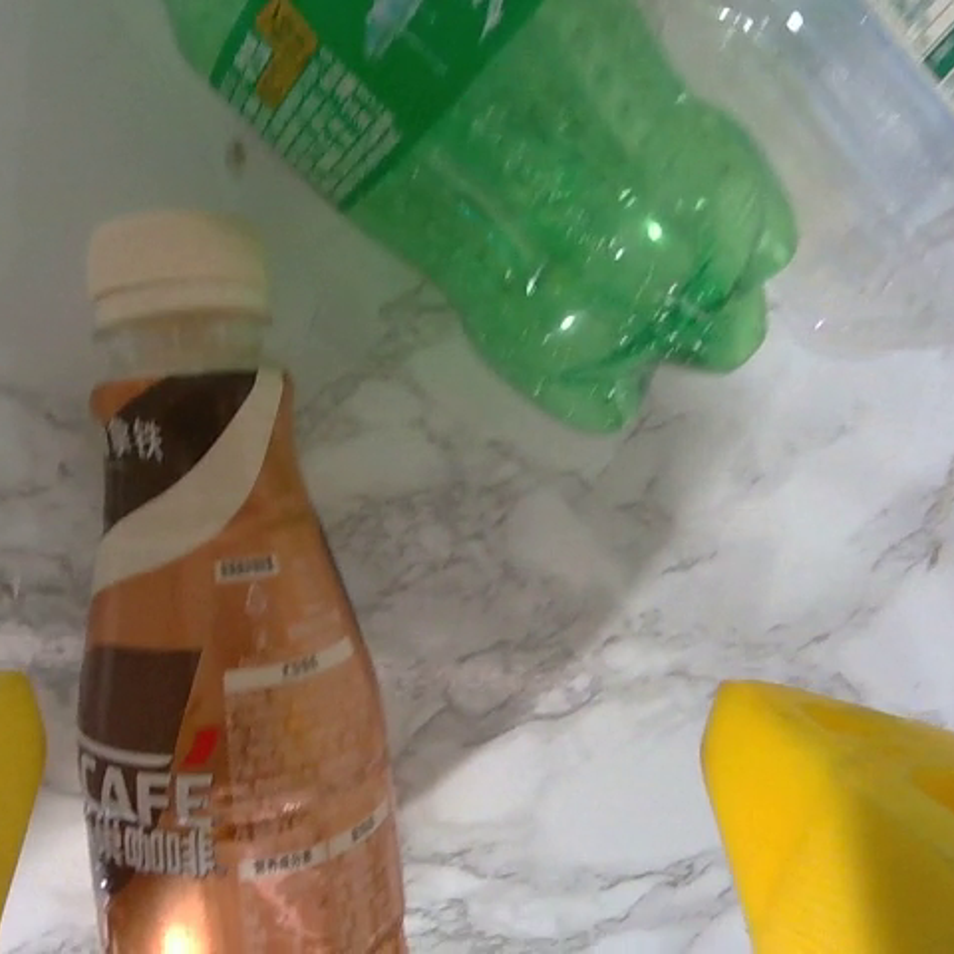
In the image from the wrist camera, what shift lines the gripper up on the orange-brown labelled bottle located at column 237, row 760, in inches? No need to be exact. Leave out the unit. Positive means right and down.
[-1, 1]
